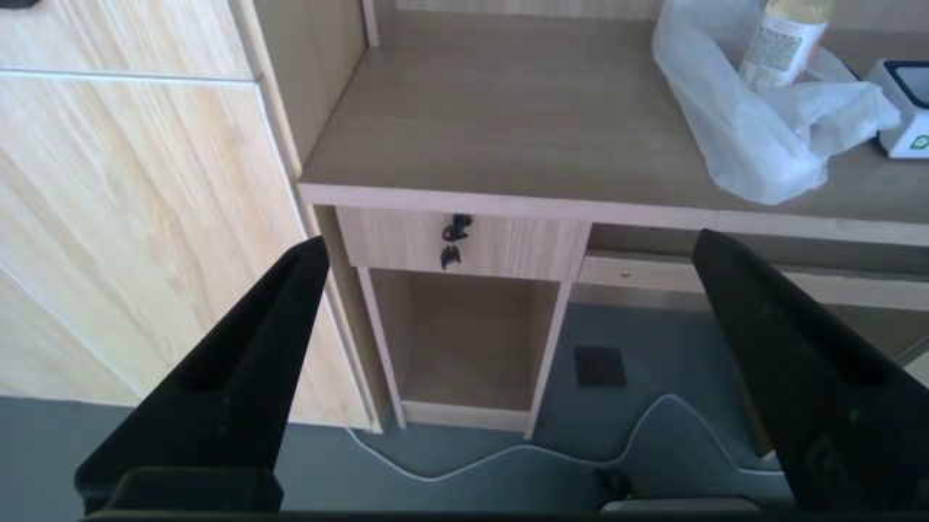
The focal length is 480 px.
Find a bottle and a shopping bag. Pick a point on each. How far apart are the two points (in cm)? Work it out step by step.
Bottle: pixel (780, 35), depth ≈ 51.2 cm
Shopping bag: pixel (741, 134), depth ≈ 47.7 cm
Offset across the image ≈ 13.6 cm
Depth offset = 51.2 − 47.7 = 3.5 cm
Straight-line distance = √(offset across the image² + depth offset²) = √(13.6² + 3.5²) = 14.0 cm
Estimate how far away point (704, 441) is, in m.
1.04
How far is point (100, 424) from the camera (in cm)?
105.2
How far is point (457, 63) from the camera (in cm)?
67.3
